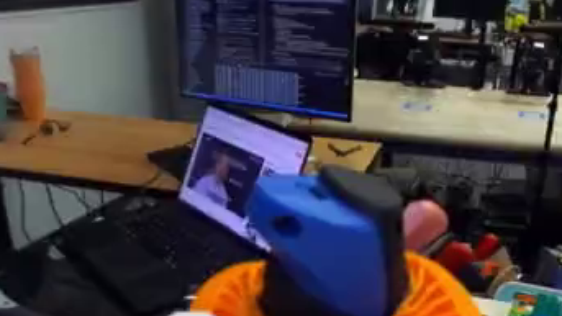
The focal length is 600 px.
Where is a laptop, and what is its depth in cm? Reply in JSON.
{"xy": [151, 248], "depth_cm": 101.5}
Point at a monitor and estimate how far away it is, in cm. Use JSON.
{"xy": [264, 23], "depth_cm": 159.7}
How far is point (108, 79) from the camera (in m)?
3.012
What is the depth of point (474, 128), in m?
2.208
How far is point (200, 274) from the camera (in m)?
0.942
